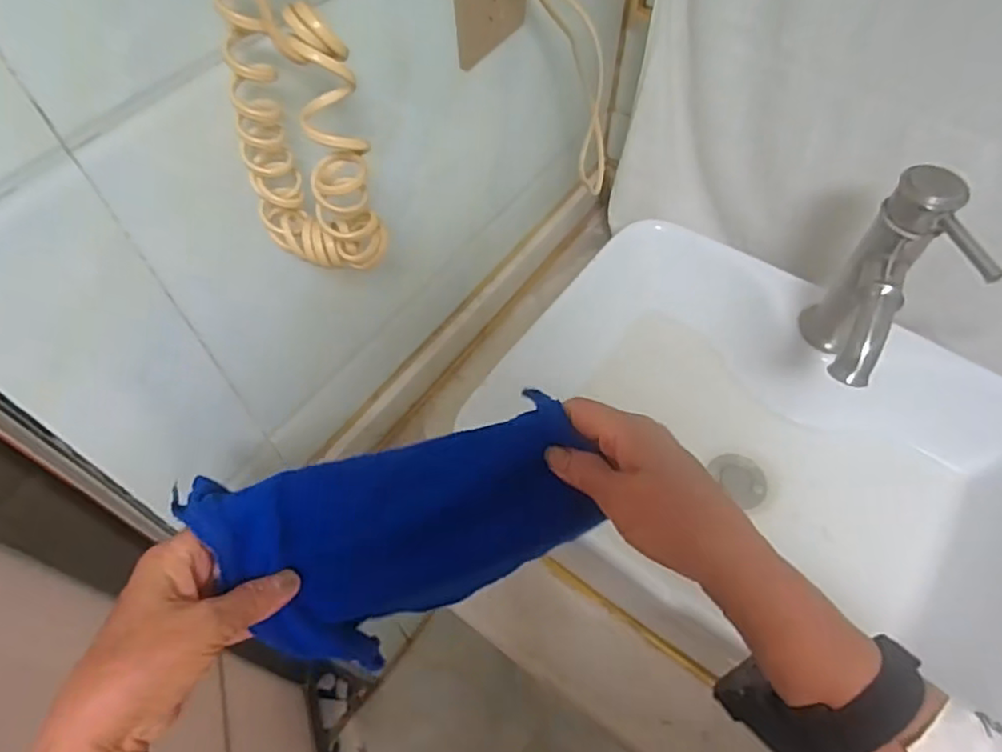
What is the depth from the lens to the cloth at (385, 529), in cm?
39.6
